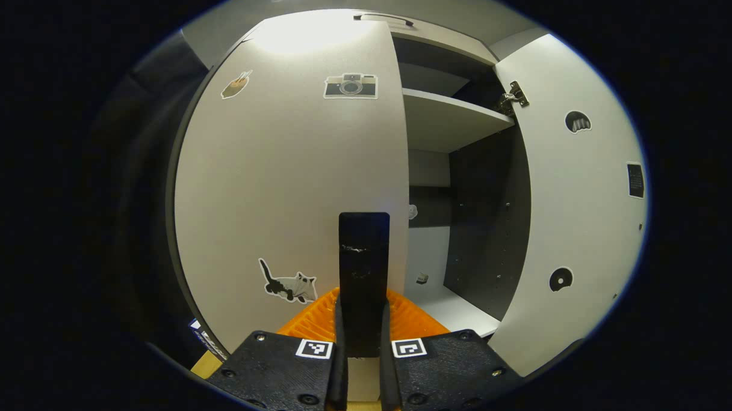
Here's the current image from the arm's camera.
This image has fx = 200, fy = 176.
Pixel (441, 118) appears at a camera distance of 0.284 m.
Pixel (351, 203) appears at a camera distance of 0.158 m.
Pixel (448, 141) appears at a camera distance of 0.396 m.
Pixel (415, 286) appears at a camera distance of 0.499 m.
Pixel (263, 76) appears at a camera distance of 0.146 m.
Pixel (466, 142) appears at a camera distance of 0.388 m.
